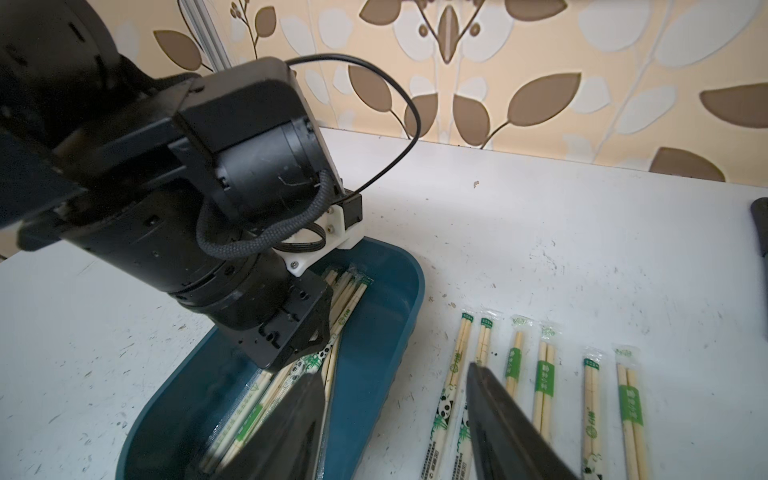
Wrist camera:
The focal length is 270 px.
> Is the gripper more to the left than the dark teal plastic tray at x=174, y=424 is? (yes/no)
No.
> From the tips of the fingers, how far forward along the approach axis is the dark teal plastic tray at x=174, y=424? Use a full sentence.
The approach depth from the fingertips to the dark teal plastic tray at x=174, y=424 is about 2.7 in.
